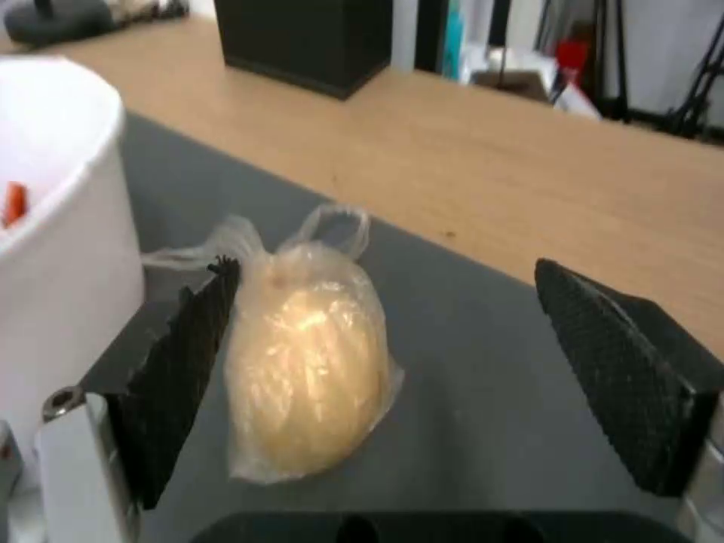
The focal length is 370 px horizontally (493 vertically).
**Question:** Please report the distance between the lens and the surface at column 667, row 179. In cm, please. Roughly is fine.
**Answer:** ~33 centimetres.

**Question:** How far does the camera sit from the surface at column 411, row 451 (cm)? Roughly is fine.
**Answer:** ~18 centimetres.

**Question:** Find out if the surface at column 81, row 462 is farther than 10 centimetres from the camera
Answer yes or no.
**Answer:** No.

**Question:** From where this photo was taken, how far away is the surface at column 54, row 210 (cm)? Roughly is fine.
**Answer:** ~15 centimetres.

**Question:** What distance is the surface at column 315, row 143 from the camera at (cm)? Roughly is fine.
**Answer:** ~38 centimetres.

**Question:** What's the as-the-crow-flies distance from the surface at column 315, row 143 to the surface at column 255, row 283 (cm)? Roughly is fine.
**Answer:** ~23 centimetres.

